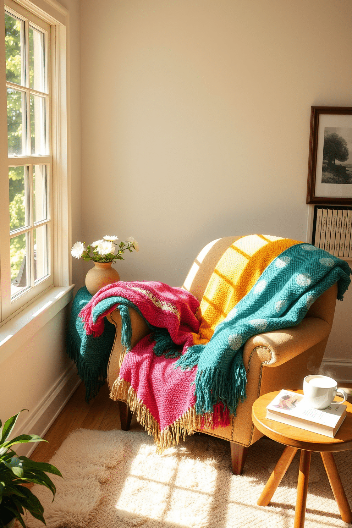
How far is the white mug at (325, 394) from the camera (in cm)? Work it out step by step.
Edge pixels: (303, 394), (346, 394)
Physical span ~ 14.8 cm
Span in pixels = 346 - 303 = 43 px
Focal length ~ 450 px
Distance from the camera = focal length * physical span / span in pixels = 450 * 14.8 / 43 = 154.9 cm
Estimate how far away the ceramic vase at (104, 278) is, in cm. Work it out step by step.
Edge pixels: (86, 287), (116, 270)
Physical span ~ 19.4 cm
Span in pixels = sqrt((116 - 86)**2 + (287 - 270)**2) = 34 px
Distance from the camera = focal length * physical span / span in pixels = 450 * 19.4 / 34 = 256.8 cm
